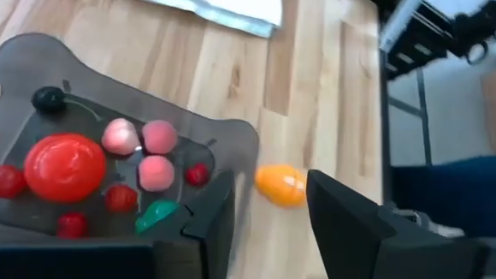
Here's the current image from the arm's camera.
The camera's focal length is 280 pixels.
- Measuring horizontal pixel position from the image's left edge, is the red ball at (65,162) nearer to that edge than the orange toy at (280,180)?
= yes
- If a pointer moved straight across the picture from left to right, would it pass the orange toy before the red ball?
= no
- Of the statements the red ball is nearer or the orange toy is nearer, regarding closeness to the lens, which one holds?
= the red ball is nearer
